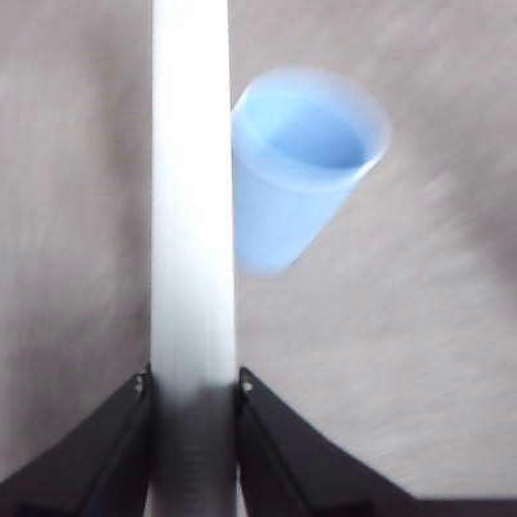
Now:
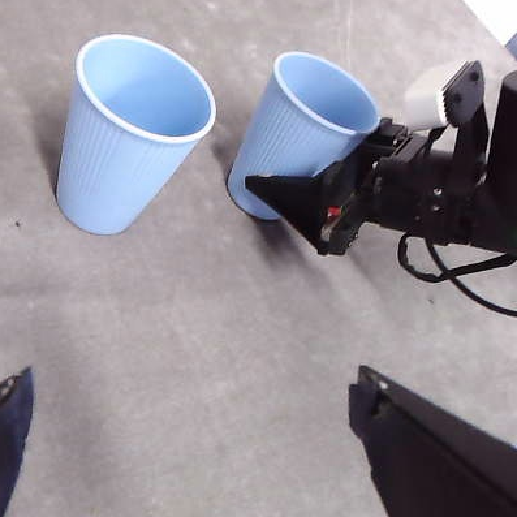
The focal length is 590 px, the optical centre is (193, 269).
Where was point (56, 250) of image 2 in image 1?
hidden
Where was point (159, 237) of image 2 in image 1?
[329, 280]
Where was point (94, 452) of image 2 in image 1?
hidden
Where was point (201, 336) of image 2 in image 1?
[372, 387]
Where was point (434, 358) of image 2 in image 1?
out of view
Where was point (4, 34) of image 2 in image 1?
hidden
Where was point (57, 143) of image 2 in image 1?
hidden
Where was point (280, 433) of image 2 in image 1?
hidden
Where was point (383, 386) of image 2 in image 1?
on the gripper
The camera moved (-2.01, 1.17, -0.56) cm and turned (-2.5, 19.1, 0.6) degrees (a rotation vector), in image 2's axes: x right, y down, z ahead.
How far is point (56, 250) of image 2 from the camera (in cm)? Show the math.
Same point in image 1: hidden, so can't triangulate
Depth by eye ~ 37.7 cm
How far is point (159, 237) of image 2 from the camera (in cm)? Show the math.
Same point in image 1: (329, 280)
Lens distortion: small
With the camera's turn undone = (329, 280) rotated by (2.5, -19.1, -0.6) degrees = (130, 254)
Disparity in x = 130 - 159 = -29 px
Pixels from centre = 130 - 193 = -63 px
Depth = (focal length * move right - pixels from centre * move ahead) / disparity = (590 * (-2.01) - (-63) * (-0.56)) / (-29) = (-1185.9 - 35.28) / (-29) = -1221.18 / (-29) = 42.1 cm
